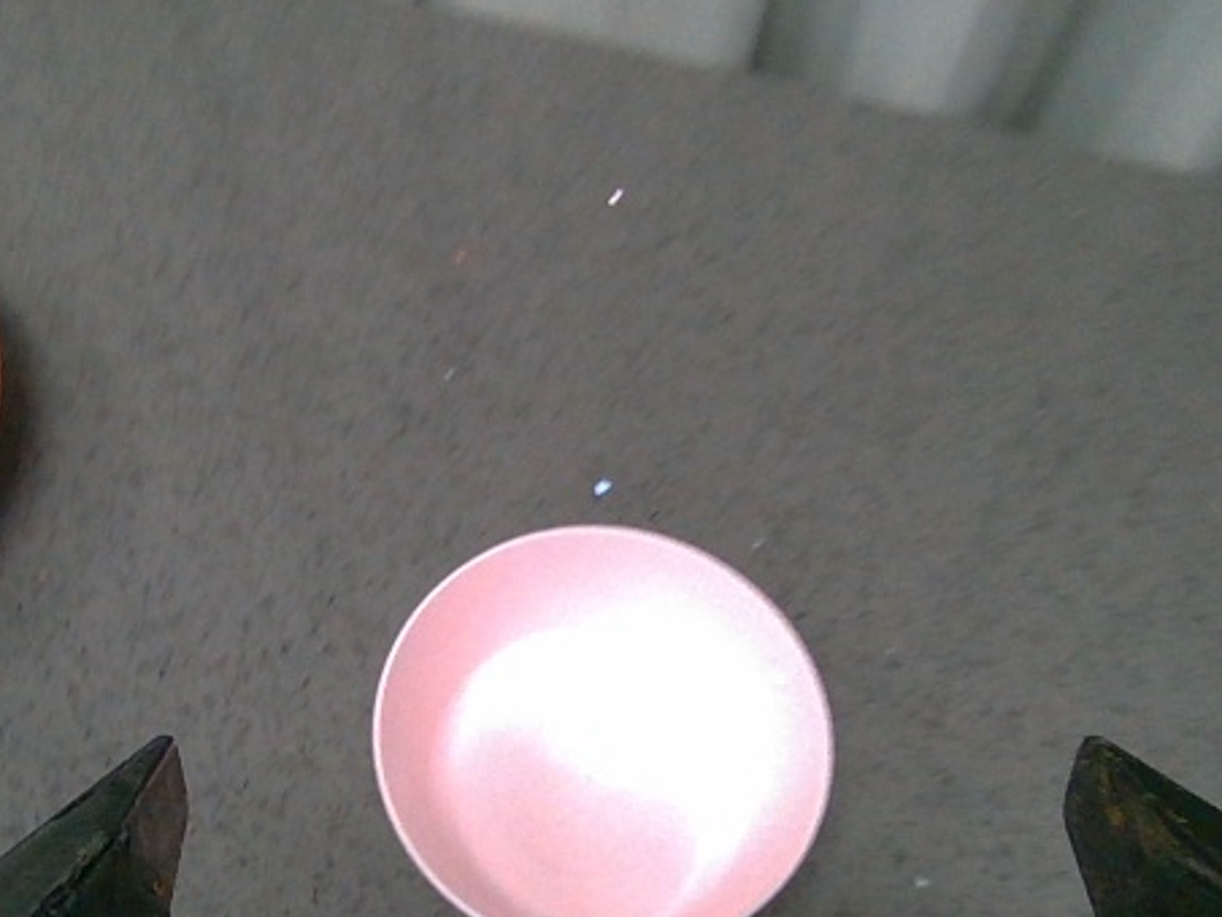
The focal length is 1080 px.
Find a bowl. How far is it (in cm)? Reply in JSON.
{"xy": [606, 720], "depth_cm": 33.0}
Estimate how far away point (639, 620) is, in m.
0.329
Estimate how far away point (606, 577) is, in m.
0.325
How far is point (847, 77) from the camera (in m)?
0.529
